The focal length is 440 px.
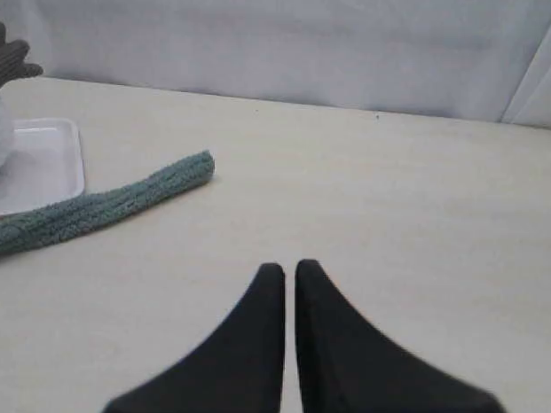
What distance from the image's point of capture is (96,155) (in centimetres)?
50.5

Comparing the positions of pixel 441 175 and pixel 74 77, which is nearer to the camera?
pixel 441 175

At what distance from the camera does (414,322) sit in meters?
0.35

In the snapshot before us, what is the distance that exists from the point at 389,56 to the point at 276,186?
1.014 ft

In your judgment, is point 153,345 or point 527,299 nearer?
point 153,345

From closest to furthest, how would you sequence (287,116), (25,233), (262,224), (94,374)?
(94,374)
(25,233)
(262,224)
(287,116)

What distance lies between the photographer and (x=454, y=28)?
0.62 m

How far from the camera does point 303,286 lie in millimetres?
101

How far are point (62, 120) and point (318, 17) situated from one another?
0.37 meters

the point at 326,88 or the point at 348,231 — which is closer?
the point at 348,231

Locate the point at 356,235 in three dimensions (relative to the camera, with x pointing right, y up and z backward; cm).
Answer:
(8.0, -2.9, -43.6)

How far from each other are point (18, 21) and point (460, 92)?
0.67m

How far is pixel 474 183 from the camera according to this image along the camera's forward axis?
0.54 meters

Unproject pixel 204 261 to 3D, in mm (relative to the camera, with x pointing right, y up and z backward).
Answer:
(-62, -48, -384)

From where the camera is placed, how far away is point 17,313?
32.3cm

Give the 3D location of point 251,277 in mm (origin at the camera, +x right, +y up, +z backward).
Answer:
(-20, -61, -374)

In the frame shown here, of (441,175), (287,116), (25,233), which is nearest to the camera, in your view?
(25,233)

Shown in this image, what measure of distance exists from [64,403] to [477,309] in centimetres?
31.7

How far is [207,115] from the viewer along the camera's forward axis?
62.4 centimetres

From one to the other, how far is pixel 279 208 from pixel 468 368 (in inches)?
8.73

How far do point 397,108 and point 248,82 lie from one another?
0.24 metres

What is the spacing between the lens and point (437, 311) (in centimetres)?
36.7

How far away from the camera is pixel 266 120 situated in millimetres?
633
